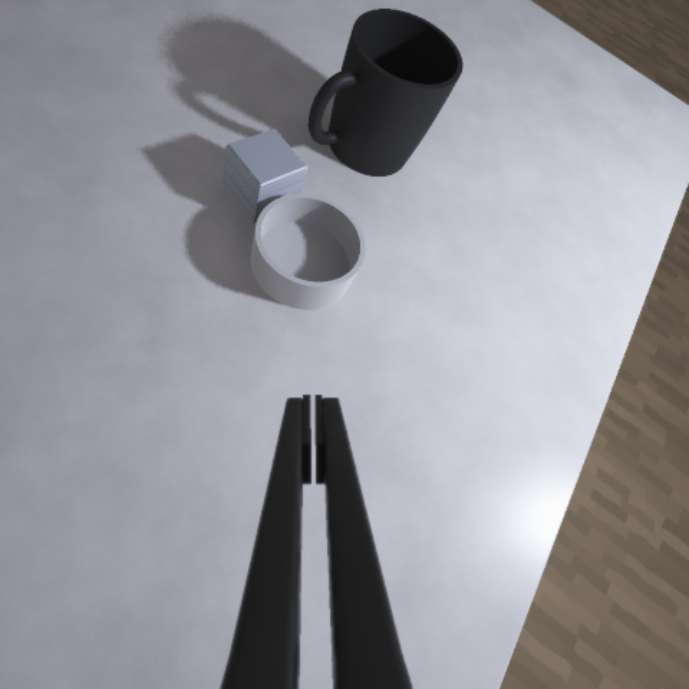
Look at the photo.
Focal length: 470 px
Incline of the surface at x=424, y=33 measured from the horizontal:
89 deg
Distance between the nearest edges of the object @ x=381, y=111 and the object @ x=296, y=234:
2.2 inches
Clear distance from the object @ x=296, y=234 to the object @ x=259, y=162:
0.3 inches
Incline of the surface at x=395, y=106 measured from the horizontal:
89 deg
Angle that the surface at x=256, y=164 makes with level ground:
1 deg
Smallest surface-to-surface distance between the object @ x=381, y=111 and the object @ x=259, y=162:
1.0 inches
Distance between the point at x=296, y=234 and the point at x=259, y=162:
2.2 inches
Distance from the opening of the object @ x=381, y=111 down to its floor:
3.1 inches
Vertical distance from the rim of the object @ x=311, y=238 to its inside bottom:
1.0 inches
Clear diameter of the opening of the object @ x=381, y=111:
3.0 inches
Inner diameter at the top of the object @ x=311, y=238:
2.7 inches
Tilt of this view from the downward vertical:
30 deg
